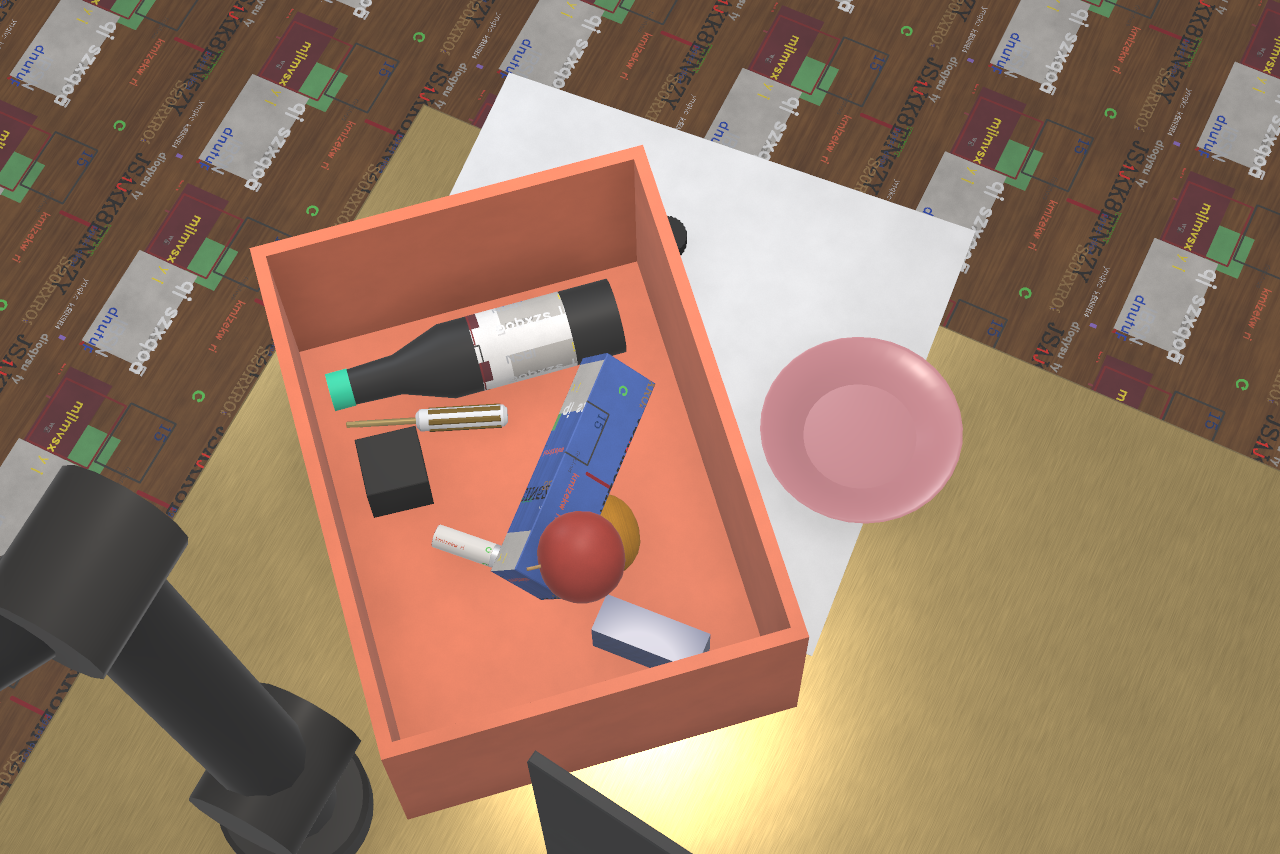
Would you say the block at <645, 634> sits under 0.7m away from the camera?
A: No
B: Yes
A
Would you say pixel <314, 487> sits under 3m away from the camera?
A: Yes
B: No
A
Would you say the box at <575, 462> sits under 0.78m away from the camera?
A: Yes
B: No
B
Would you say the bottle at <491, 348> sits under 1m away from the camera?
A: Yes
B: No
B
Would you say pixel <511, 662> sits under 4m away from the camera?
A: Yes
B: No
A
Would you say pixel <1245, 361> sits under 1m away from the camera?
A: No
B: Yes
A
